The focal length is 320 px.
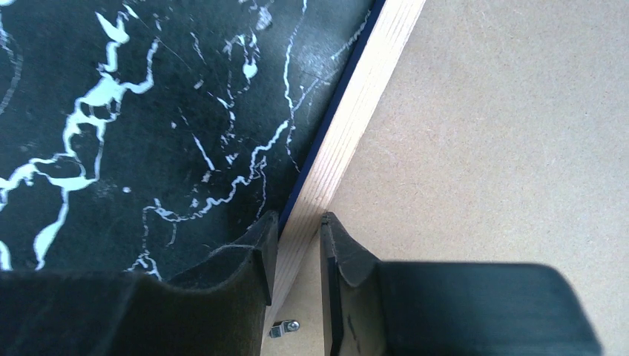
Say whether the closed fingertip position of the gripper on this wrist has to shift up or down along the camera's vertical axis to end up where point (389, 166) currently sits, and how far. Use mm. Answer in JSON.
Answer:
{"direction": "up", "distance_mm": 25}

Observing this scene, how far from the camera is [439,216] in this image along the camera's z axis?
0.174 meters

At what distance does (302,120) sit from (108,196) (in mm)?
99

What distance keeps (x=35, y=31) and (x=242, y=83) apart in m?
0.084

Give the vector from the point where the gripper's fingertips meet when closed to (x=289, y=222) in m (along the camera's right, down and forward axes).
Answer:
(-0.005, 0.003, 0.008)

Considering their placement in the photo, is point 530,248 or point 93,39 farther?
point 530,248

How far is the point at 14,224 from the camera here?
0.493ft

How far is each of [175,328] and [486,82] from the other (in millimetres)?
162

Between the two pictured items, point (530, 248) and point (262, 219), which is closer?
point (262, 219)

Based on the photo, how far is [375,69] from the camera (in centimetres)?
14.5

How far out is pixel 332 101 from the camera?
15.1 centimetres

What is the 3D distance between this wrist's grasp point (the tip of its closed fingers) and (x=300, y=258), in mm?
27

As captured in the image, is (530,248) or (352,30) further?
(530,248)

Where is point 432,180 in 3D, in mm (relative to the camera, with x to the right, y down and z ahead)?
(61, 0, 165)

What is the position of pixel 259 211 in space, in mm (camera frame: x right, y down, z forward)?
(-28, 15, 164)

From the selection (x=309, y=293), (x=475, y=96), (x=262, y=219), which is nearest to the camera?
(x=262, y=219)

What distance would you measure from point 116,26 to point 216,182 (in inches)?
3.07

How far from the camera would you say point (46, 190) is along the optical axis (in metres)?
0.148

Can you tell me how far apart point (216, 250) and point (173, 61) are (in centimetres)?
9.3

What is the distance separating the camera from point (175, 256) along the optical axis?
6.51 inches

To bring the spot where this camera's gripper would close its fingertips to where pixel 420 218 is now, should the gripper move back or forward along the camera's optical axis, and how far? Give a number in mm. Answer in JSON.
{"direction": "forward", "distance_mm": 24}

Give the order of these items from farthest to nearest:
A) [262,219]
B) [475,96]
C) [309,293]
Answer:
1. [309,293]
2. [475,96]
3. [262,219]

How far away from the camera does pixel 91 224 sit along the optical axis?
155 mm

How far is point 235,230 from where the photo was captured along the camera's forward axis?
16.6 centimetres

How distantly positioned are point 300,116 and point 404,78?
0.170 feet

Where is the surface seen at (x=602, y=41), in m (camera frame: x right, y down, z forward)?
(0.138, -0.067, 0.153)

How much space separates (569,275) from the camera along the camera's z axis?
0.199 m
